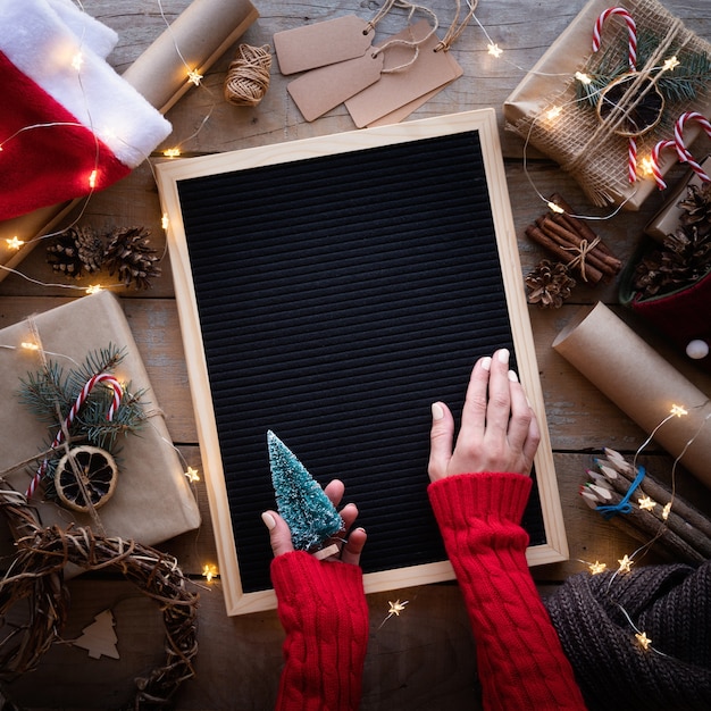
Let me know the length of the striped candy cane near (632, 66). Maybe 144 mm.
Estimate the pine sprig near (92, 410)'s real width, not how big it looks in the image. I'd say 101 mm.
Width of the candy cane near (73, 416) please. Maybe 34 mm.
Looking at the striped candy cane near (632, 66), how wide is it? I'd put it at 39 mm.
The length of the candy cane near (73, 416) is what? 124 mm.
Depth estimate for the kraft paper gift tag near (404, 81), please. The depth is 893 mm.
